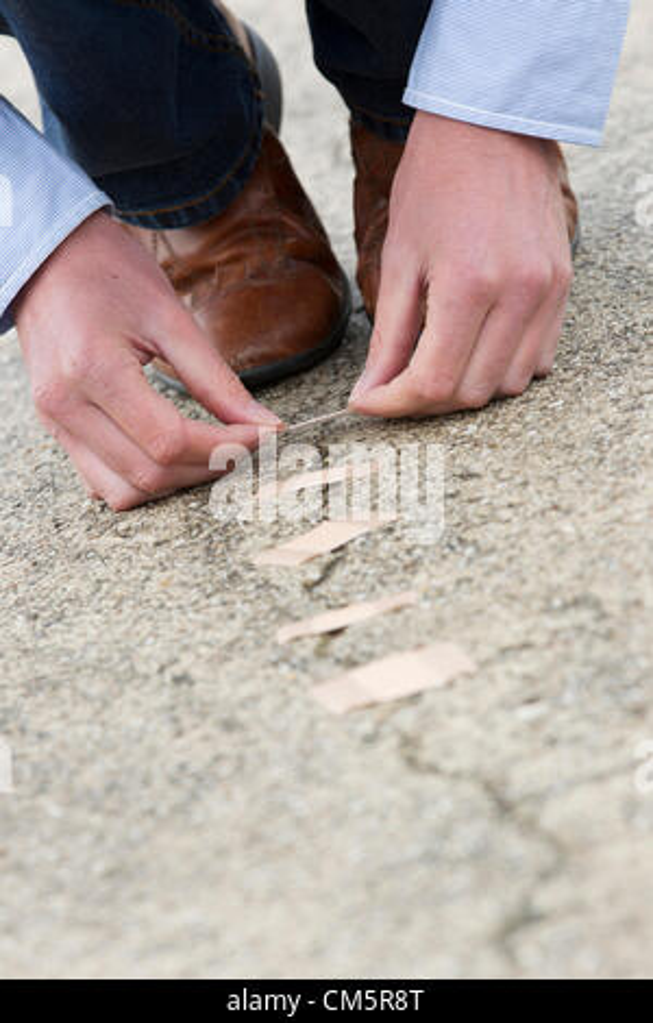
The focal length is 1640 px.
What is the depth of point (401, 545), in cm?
74.0
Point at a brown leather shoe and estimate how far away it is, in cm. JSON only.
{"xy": [262, 277], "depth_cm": 95.8}
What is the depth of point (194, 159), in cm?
95.9
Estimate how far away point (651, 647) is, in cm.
64.9
